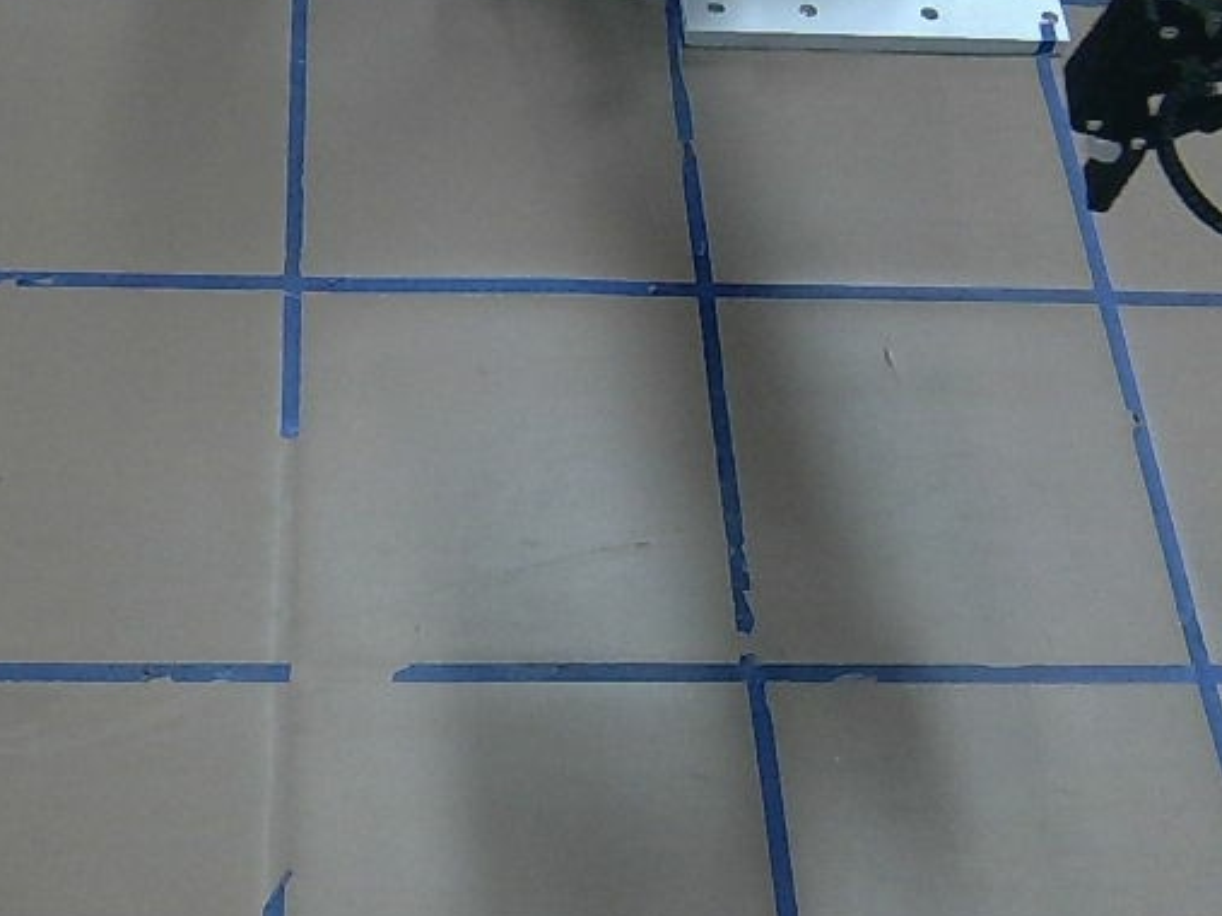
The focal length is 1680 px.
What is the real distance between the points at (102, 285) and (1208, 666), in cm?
63.3
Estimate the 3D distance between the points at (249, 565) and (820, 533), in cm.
30.7
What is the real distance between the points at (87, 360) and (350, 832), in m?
0.307
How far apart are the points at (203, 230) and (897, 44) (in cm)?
46.4
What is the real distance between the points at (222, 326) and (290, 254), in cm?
6.4
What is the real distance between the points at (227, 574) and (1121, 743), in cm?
46.7
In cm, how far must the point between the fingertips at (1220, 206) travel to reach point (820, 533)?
32.2
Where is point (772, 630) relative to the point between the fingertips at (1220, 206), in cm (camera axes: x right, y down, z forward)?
-11.7, 18.9, 24.4
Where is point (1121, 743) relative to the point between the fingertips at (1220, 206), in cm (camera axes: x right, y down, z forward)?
5.8, 24.5, 22.7
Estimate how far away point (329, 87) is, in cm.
103.6
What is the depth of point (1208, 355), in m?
0.980
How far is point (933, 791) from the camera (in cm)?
83.6
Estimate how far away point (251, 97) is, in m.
1.037
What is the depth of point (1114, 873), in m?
0.821
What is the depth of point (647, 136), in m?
1.038
